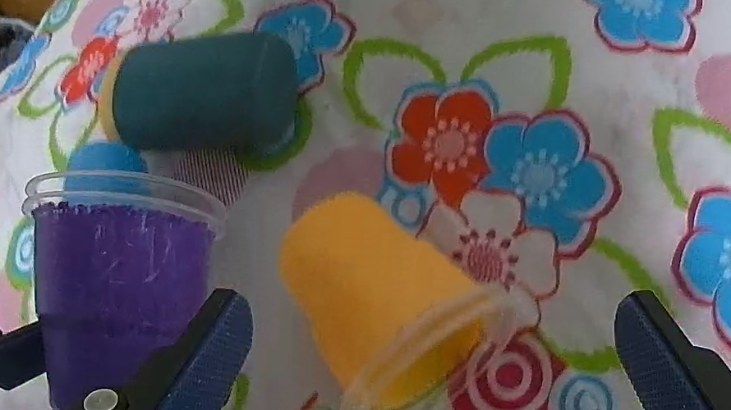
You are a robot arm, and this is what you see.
Tearing strips off a print of this image starting at its top, which of the dark teal cup at (203, 99) or the orange cup at (388, 296) is torn away first? the dark teal cup
To drag a selection box from the center of the orange cup at (388, 296) to the center of the dark teal cup at (203, 99) in top-origin pixel coordinates, would the y displacement be positive or negative? negative
If a spotlight sweeping sideways lit the dark teal cup at (203, 99) first and then the orange cup at (388, 296), which way was it moving, right or left? right
If a portrait-mode effect kept the foreground crisp and blurred the background, which of the orange cup at (388, 296) or the dark teal cup at (203, 99) would end up sharper? the orange cup
If a photographer sorted just the orange cup at (388, 296) and the dark teal cup at (203, 99) into near and far layers, would the dark teal cup at (203, 99) go in the background or the foreground? the background
If a tool sweeps the dark teal cup at (203, 99) rightward in the camera image, does the dark teal cup at (203, 99) get closer to the orange cup at (388, 296)? yes
